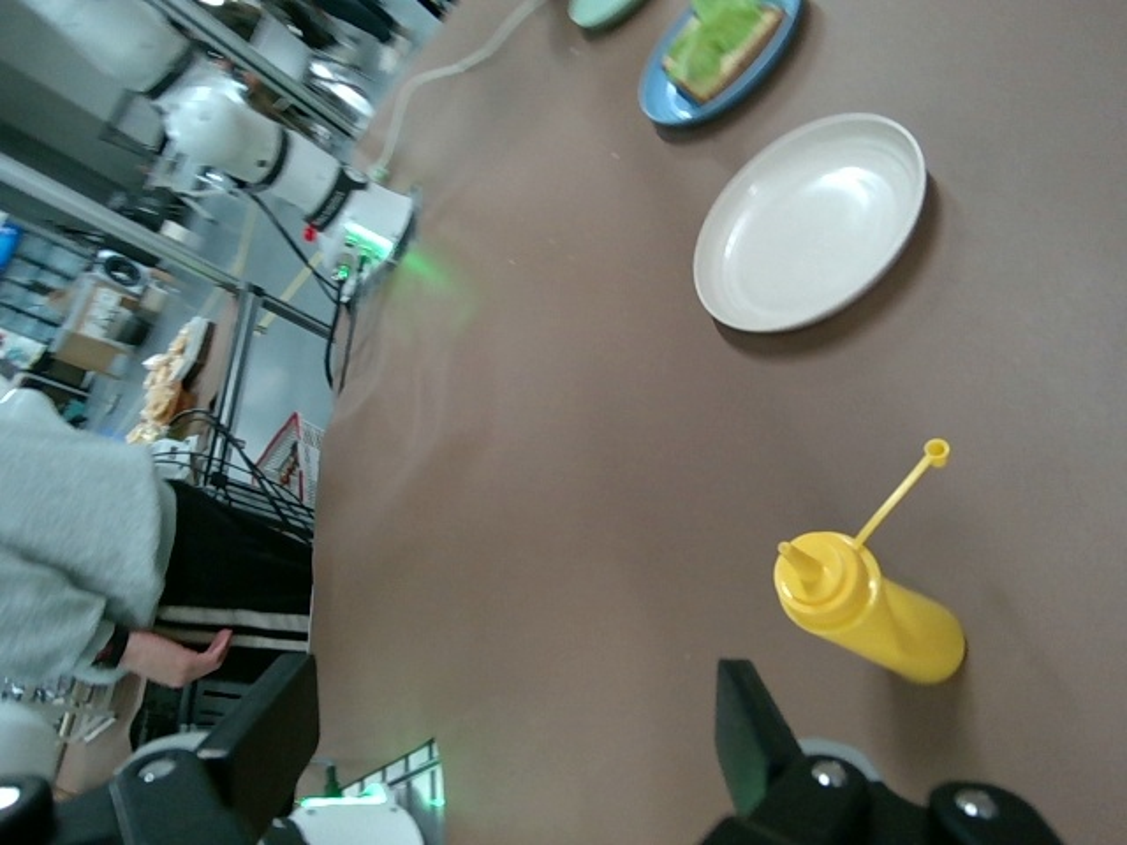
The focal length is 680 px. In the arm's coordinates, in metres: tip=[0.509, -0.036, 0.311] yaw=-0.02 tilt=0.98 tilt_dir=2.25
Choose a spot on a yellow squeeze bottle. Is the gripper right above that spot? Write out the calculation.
Yellow squeeze bottle: pixel (835, 594)
Where the gripper would land: (956, 767)
Error right in the image ≈ 0.015 m, ignoring height (the point only appears left of the landing spot because of the viewpoint)
Error up in the image ≈ 0.055 m
Image right, in the arm's axes = (cos(yaw), sin(yaw)) = (cos(-0.02), sin(-0.02)) = (1.000, -0.020)
Image up, in the arm's axes = (-sin(yaw), cos(yaw)) = (0.020, 1.000)
Move = error right × image right + error up × image up = 0.015 × (1.000, -0.020) + 0.055 × (0.020, 1.000) = (0.016, 0.055) m
Target = tip + move = (0.509, -0.036) + (0.016, 0.055) = (0.525, 0.019) m
Distance to move = √(0.016² + 0.055²) = 0.057 m
Lined up (within 0.02 m)? 0.057 ≥ 0.02, so no
